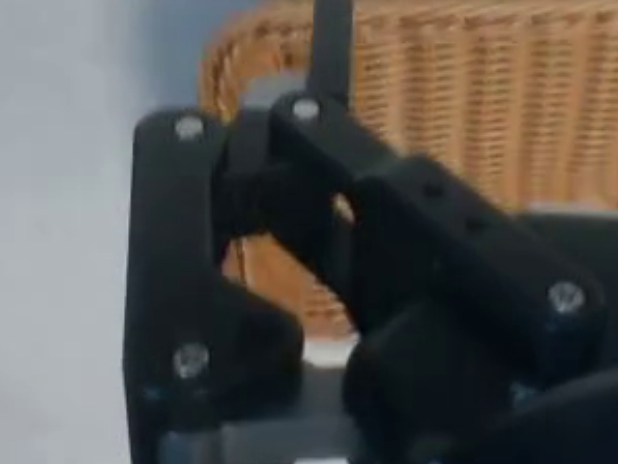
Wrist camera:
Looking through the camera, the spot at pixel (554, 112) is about 55 cm away.
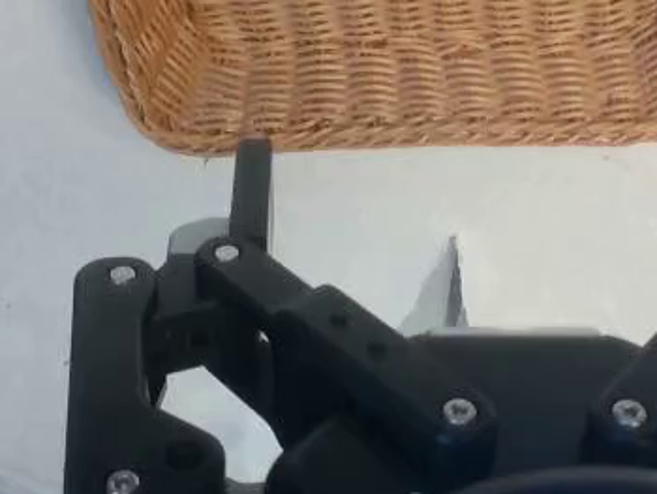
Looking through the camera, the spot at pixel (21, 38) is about 62 cm away.
